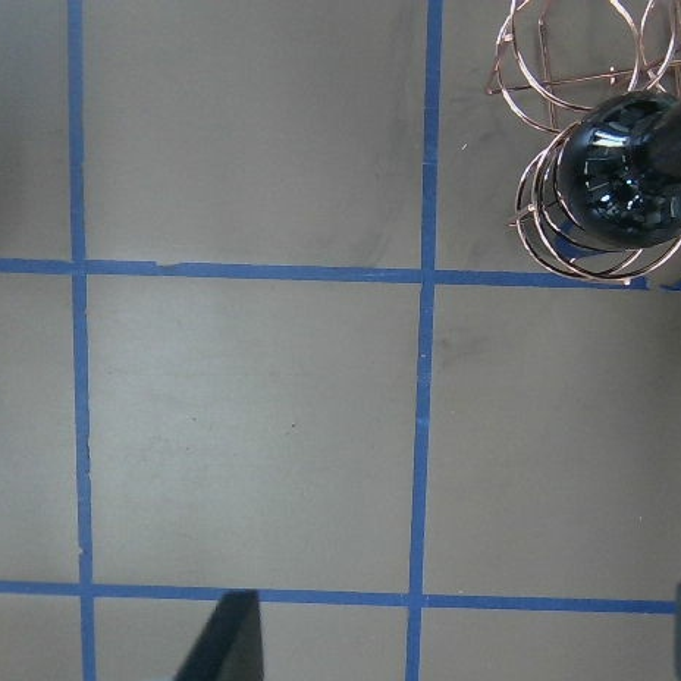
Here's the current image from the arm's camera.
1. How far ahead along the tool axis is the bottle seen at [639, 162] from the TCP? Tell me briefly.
About 13.6 cm, forward only.
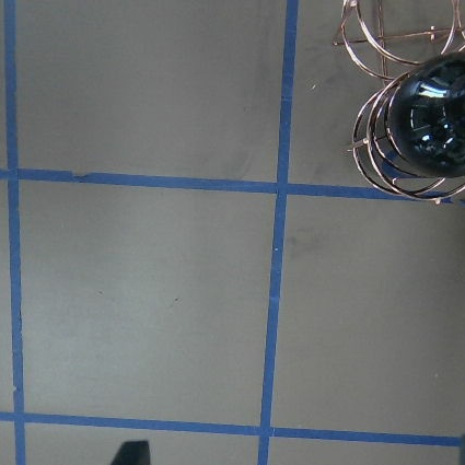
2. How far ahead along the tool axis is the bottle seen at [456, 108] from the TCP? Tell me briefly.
About 11.5 cm, forward only.
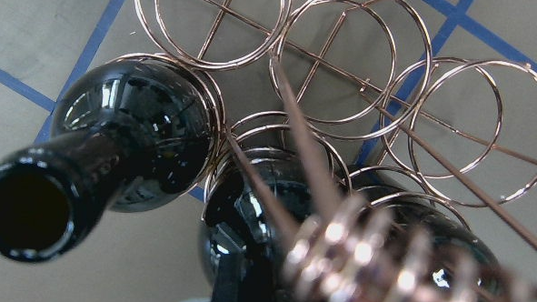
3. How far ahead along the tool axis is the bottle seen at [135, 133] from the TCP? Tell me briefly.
About 2.1 cm, forward only.
